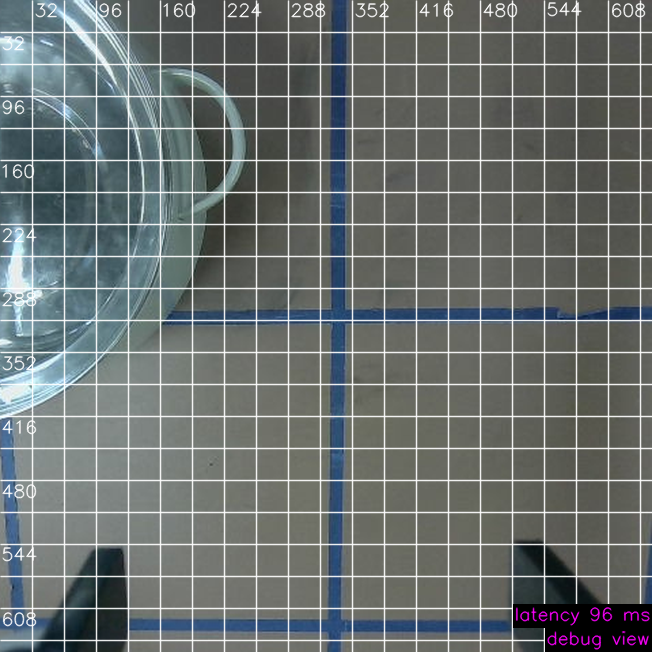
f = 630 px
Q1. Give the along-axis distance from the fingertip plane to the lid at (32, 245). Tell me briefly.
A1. Something like 20.8 cm.

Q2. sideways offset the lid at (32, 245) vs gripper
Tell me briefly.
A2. It comes to 14.5 cm to the left.

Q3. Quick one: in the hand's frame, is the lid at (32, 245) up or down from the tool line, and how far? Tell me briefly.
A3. Looks like 8.6 cm up.

